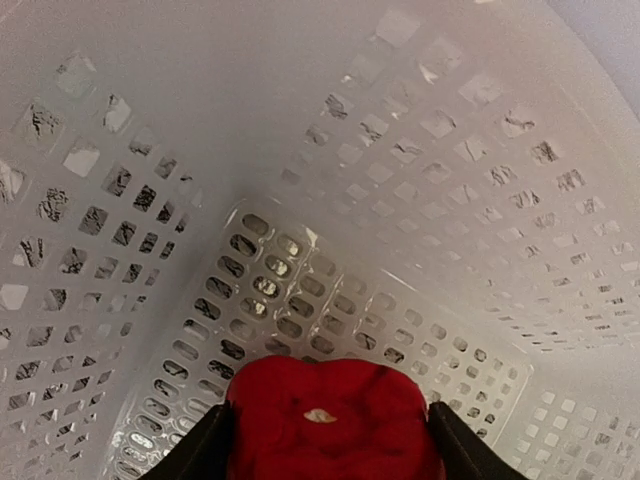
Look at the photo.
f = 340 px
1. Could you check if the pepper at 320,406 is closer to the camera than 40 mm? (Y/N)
N
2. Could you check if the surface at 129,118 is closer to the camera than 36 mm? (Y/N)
N
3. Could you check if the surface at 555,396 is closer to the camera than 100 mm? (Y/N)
N
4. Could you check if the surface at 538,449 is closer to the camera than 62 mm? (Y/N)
N
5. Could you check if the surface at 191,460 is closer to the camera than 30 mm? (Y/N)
N
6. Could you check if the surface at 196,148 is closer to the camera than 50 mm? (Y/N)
N
